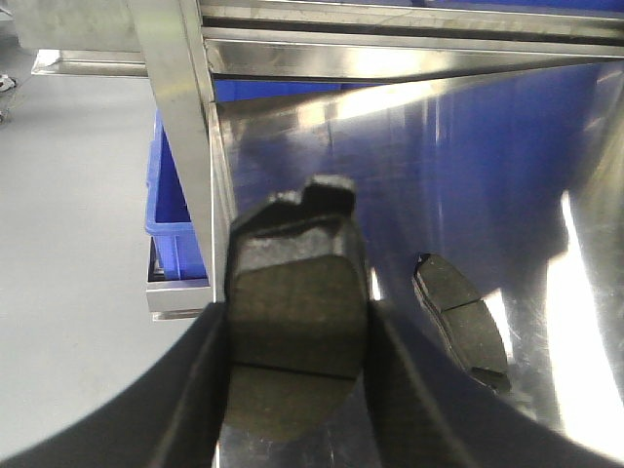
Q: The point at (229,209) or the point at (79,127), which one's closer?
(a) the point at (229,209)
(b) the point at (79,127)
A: (a) the point at (229,209)
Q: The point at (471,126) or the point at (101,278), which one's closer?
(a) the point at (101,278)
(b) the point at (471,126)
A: (b) the point at (471,126)
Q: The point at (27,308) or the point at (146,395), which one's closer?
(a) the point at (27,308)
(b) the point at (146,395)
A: (b) the point at (146,395)
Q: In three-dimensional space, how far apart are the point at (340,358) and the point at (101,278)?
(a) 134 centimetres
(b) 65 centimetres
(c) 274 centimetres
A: (a) 134 centimetres
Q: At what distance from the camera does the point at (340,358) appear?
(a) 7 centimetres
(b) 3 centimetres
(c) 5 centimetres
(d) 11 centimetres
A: (d) 11 centimetres
